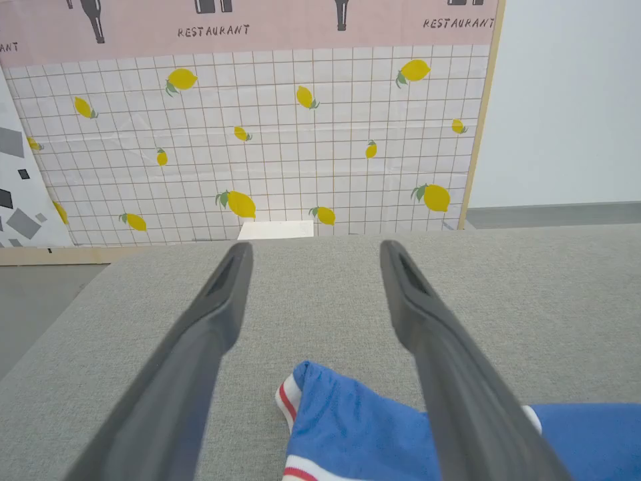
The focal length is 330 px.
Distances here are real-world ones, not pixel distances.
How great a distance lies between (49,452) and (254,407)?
0.155m

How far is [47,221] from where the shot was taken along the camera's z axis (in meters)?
0.922

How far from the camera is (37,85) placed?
0.736 meters

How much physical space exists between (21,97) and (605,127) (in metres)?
1.656

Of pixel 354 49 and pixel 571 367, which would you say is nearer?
pixel 571 367

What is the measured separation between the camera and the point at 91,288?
40.8 centimetres

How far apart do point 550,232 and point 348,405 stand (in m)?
0.409

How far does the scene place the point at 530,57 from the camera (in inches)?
35.65

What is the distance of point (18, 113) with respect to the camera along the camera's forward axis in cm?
76.3

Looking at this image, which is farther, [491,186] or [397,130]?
[491,186]

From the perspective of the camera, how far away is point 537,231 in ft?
1.559

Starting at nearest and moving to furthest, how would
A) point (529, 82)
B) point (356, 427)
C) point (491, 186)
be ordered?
point (356, 427)
point (529, 82)
point (491, 186)

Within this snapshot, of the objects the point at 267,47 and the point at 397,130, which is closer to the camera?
the point at 267,47

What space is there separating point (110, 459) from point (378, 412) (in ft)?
0.672

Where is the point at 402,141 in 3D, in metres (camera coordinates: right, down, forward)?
(0.212, -0.257, 0.856)

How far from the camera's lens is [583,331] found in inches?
12.09

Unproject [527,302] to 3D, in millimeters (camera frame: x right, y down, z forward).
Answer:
(207, 62, 339)

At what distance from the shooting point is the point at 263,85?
77.1cm

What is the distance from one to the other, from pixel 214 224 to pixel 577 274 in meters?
0.840

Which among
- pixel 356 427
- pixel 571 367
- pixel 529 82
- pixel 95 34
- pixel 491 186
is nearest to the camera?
pixel 356 427

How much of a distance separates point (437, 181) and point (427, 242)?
0.517 m

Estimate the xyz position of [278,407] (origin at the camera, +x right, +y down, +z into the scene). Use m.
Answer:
(-0.032, 0.126, 0.251)

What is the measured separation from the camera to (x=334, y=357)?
0.287 m
